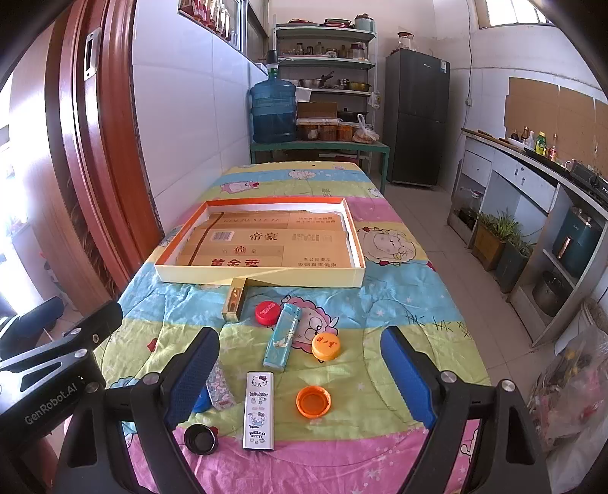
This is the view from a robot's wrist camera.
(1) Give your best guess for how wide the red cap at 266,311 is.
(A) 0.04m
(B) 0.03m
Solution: B
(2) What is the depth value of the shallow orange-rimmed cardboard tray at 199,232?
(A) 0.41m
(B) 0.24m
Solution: A
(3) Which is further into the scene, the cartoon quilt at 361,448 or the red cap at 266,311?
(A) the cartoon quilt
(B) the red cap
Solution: B
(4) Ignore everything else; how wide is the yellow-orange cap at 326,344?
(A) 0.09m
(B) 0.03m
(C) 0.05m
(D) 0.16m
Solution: B
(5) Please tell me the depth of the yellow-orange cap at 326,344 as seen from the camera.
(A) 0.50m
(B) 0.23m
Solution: B
